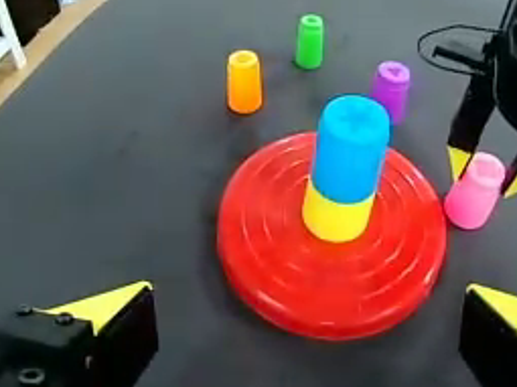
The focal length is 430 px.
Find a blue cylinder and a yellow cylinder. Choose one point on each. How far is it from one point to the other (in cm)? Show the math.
Blue cylinder: pixel (353, 134), depth ≈ 22.7 cm
Yellow cylinder: pixel (335, 221), depth ≈ 27.2 cm
Offset in the image plane ≈ 5.7 cm
Depth offset = 27.2 - 22.7 = 4.5 cm
Total distance = √(offset in the image plane² + depth offset²) = √(5.7² + 4.5²) = 7.3 cm
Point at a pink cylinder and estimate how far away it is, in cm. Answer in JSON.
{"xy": [475, 195], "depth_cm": 30.4}
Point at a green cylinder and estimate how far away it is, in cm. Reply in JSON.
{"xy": [313, 25], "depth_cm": 42.5}
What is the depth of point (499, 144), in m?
0.40
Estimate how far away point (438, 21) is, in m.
0.56
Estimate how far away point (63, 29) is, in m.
1.69
